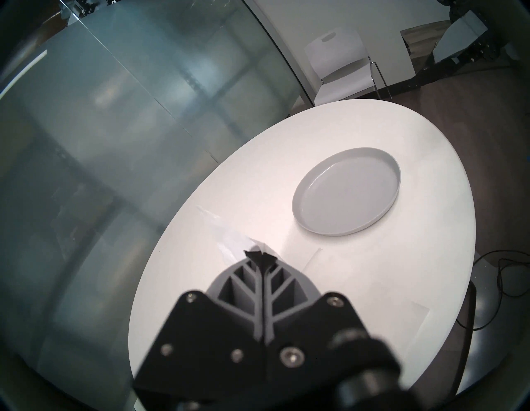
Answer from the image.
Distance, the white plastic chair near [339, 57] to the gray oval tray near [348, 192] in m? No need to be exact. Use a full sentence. The direct distance between the white plastic chair near [339, 57] and the gray oval tray near [348, 192] works out to 1.71m.
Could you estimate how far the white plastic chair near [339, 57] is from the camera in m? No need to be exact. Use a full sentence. Along the camera's viewing axis, the white plastic chair near [339, 57] is 1.48m out.
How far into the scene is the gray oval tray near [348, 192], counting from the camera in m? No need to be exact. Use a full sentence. The range from the camera to the gray oval tray near [348, 192] is 0.33m.
